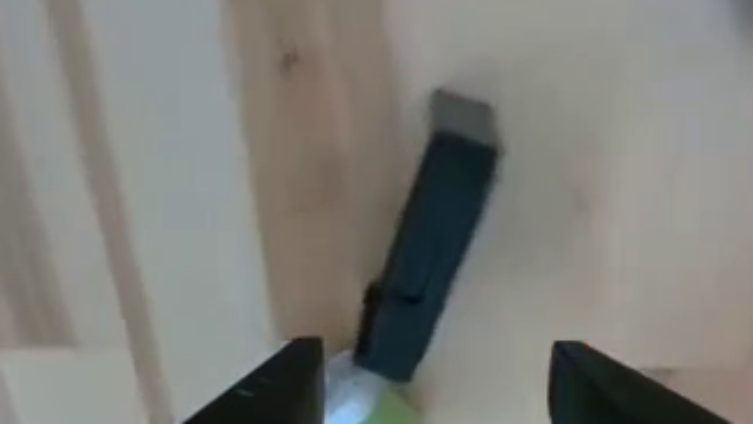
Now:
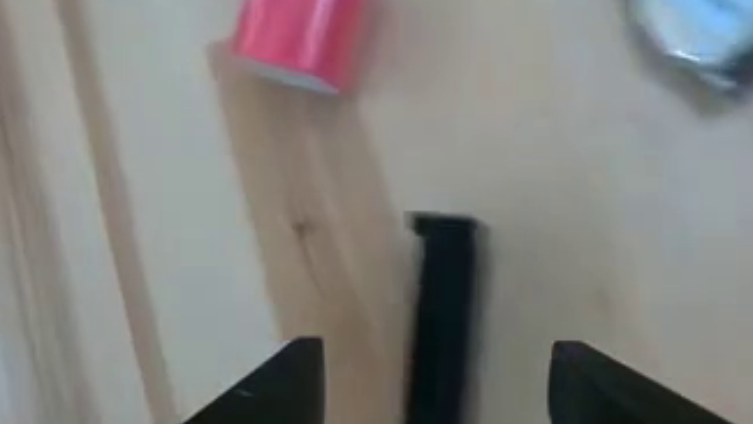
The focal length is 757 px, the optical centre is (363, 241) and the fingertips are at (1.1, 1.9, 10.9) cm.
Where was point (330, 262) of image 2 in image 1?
[315, 100]
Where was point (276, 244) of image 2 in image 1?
[256, 72]
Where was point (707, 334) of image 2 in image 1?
[664, 249]
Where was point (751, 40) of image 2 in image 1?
out of view
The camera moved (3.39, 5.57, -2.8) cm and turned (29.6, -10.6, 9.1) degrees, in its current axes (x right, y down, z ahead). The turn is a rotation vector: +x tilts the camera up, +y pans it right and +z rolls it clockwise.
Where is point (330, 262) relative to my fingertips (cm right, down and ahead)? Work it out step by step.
Match in image 1: (315, 100)
Lens distortion: small
With the camera's turn undone = (315, 100) rotated by (-29.6, 10.6, -9.1) degrees = (469, 500)
Shift in y = 500 - 262 = 238 px
Pixels from centre = 500 - 241 = 259 px
Depth = (focal length * move down - pixels from centre * move ahead) / shift = (757 * 5.57 - 259 * (-2.8)) / 238 = (4216.49 - (-725.2)) / 238 = 4941.69 / 238 = 20.8 cm
Right of the camera = (x - centre x) * depth / focal length = (330 - 363) * 20.8 / 757 = -0.9 cm
Down from the camera = (y - centre y) * depth / focal length = (262 - 241) * 20.8 / 757 = 0.6 cm
Offset = (right, down, depth) - fingertips = (-0.9, 0.6, 20.8) - (1.1, 1.9, 10.9) = (-2.0, -1.3, 9.9) cm
Between the fingers? no
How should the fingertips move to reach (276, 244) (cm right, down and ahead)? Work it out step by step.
Match in image 1: (256, 72)
Lens distortion: small
With the camera's turn undone = (256, 72) rotated by (-29.6, 10.6, -9.1) degrees = (405, 480)
Shift in y = 480 - 244 = 236 px
Pixels from centre = 480 - 241 = 239 px
Depth = (focal length * move down - pixels from centre * move ahead) / shift = (757 * 5.57 - 239 * (-2.8)) / 236 = (4216.49 - (-669.2)) / 236 = 4885.69 / 236 = 20.7 cm
Right of the camera = (x - centre x) * depth / focal length = (276 - 363) * 20.7 / 757 = -2.4 cm
Down from the camera = (y - centre y) * depth / focal length = (244 - 241) * 20.7 / 757 = 0.1 cm
Offset = (right, down, depth) - fingertips = (-2.4, 0.1, 20.7) - (1.1, 1.9, 10.9) = (-3.5, -1.8, 9.8) cm
Between the fingers? no
